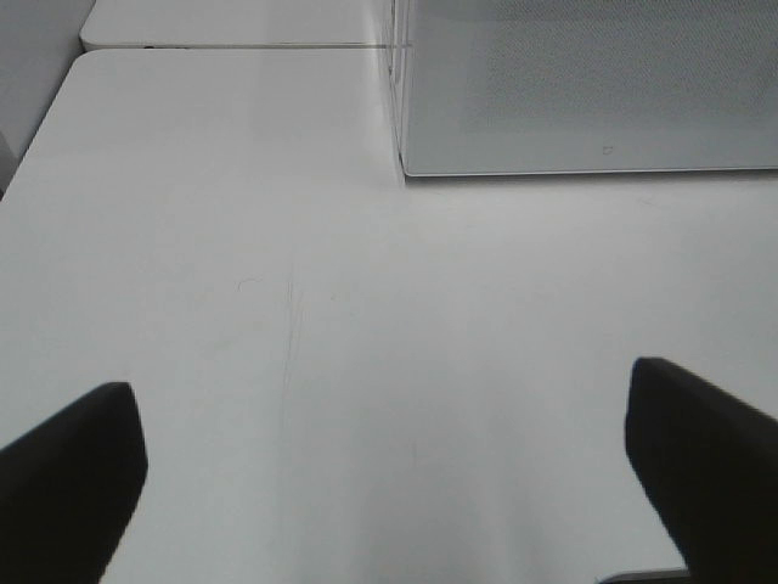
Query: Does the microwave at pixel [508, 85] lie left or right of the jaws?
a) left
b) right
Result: b
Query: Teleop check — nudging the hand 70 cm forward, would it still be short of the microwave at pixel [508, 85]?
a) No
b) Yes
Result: a
